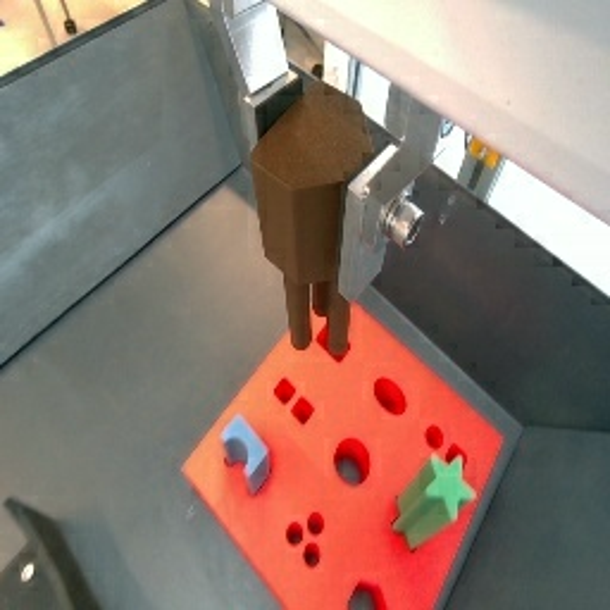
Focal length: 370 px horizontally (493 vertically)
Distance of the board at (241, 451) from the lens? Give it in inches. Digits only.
13.5
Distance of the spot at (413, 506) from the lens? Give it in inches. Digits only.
11.2
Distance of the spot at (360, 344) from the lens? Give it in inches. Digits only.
16.5
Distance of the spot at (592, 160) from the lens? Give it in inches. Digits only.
2.3
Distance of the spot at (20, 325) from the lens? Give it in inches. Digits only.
17.9
